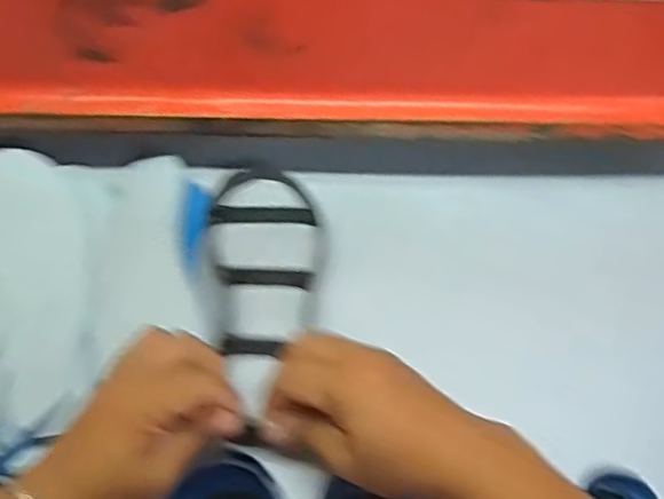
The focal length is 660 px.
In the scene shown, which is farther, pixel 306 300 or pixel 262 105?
pixel 262 105

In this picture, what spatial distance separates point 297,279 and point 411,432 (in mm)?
172

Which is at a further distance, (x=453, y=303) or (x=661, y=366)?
(x=453, y=303)

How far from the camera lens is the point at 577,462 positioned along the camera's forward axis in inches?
18.88

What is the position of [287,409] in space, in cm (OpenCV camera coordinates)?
(-2.5, 9.1, 37.7)

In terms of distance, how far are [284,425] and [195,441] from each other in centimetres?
5.1

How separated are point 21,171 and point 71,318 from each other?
152 mm

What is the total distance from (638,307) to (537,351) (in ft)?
0.264

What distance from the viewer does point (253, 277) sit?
19.09 inches

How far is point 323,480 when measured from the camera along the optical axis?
395 mm

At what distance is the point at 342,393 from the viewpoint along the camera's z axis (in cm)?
35.0

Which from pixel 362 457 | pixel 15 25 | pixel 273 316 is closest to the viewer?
pixel 362 457

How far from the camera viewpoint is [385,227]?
1.769 ft

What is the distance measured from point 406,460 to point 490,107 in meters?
0.306

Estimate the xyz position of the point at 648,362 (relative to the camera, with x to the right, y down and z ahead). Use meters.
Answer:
(0.228, 0.081, 0.477)

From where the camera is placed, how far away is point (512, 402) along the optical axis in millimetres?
511

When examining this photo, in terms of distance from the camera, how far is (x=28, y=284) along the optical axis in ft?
1.722

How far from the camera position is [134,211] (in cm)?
55.6

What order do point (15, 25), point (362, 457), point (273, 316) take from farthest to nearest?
point (15, 25)
point (273, 316)
point (362, 457)

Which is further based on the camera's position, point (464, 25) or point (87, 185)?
point (87, 185)

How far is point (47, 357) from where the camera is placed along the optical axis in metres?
0.492

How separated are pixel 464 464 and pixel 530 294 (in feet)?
0.711

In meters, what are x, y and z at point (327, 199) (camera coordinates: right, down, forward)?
(-0.003, -0.042, 0.551)
